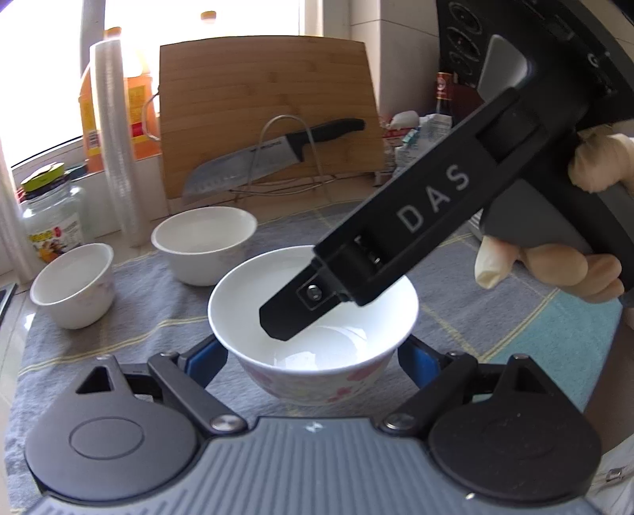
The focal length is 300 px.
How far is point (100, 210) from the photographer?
0.386 meters

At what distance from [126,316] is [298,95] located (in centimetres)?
38.6

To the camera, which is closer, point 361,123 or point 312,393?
point 312,393

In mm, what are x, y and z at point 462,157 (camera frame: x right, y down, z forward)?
(36, -27, 63)

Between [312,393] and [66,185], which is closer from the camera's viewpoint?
[312,393]

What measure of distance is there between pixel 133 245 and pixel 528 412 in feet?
1.484

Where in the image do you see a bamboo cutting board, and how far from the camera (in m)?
[261,98], 0.385 m

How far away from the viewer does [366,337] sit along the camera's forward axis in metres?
0.166

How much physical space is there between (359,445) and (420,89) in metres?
0.710

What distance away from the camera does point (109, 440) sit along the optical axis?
4.2cm

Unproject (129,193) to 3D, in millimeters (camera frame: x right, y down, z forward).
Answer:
(-252, -99, 340)

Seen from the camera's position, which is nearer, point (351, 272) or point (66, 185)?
point (351, 272)

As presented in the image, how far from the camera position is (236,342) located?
14.1cm

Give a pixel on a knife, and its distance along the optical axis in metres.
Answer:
(254, 163), 0.392 metres

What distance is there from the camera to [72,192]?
0.301 meters

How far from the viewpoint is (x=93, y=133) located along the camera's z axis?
0.333m

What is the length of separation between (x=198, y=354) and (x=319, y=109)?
421mm

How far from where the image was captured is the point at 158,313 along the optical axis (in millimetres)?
254

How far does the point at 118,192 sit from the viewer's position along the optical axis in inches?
12.97
